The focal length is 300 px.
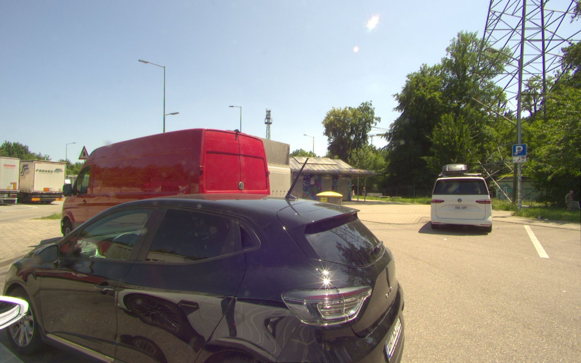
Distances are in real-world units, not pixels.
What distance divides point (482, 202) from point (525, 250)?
271cm

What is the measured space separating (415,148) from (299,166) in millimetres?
28270

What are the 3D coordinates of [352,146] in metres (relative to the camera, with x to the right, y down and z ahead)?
(13.20, -8.27, 63.01)

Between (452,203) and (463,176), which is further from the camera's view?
(463,176)

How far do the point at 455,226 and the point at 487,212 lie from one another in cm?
108

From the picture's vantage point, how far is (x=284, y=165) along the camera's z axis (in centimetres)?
939

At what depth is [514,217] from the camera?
588 inches

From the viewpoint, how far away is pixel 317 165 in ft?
98.7

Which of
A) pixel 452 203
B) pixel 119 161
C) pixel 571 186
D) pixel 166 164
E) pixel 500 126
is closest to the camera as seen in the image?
pixel 166 164

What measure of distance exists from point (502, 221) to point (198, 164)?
46.6 feet

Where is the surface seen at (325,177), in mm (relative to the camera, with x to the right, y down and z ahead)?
(3451, -975, 29946)

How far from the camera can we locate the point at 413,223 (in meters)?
12.8

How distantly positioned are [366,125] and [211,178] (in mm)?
62141

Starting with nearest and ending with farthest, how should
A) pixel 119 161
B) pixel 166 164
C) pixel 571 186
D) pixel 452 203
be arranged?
pixel 166 164 → pixel 119 161 → pixel 452 203 → pixel 571 186

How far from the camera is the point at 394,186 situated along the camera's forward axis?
5565 cm

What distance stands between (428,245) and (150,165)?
7020mm

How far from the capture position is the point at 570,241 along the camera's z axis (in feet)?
27.8

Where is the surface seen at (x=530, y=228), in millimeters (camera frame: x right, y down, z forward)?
(9112, 1515, 11303)

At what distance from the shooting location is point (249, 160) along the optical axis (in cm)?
578

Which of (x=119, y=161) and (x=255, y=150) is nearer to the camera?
(x=255, y=150)

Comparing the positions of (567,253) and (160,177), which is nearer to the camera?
(160,177)

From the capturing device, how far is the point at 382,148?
2201 inches

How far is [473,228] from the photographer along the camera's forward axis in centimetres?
1127
